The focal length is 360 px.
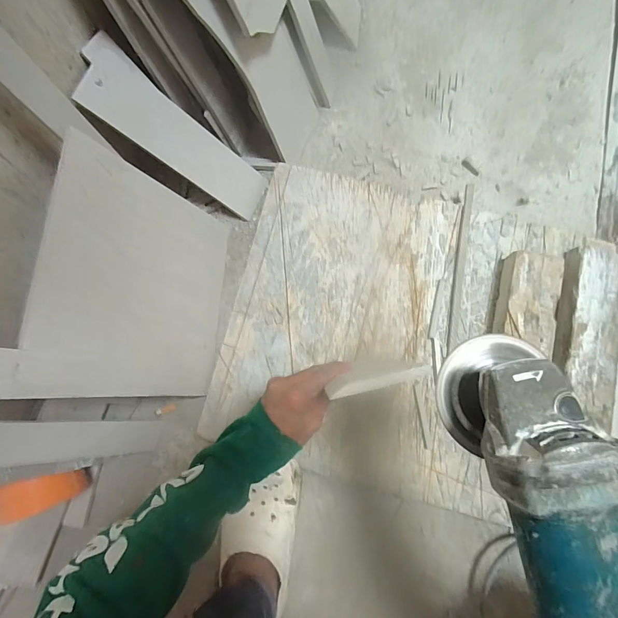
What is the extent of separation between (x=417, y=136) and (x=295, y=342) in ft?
1.516

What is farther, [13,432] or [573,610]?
[13,432]

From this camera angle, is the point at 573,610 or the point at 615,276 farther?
the point at 615,276

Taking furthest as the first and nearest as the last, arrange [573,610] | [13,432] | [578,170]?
[578,170] → [13,432] → [573,610]

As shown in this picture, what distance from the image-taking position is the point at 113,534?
0.329 metres

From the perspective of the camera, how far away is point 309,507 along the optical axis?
1.862 ft

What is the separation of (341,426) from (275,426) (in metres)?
0.227

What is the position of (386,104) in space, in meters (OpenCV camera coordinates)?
(0.153, -0.403, 0.710)

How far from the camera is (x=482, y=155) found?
67.6 cm

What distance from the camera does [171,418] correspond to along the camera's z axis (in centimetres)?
59.0

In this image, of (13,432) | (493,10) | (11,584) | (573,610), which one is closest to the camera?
(573,610)

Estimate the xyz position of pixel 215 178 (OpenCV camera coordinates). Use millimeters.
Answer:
(-161, -224, 618)

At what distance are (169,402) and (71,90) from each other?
0.472 m

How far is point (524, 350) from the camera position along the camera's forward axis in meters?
0.289

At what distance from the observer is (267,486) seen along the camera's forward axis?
52.1 centimetres

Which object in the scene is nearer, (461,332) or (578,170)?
(461,332)

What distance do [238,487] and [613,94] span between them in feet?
3.132

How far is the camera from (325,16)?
67.0cm

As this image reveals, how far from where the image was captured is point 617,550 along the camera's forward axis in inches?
7.88

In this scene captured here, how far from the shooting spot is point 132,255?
1.559ft

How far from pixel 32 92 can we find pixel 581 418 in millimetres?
564

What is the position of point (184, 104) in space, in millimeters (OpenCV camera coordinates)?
(-205, -336, 589)

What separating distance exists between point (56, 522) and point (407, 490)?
1.754 feet
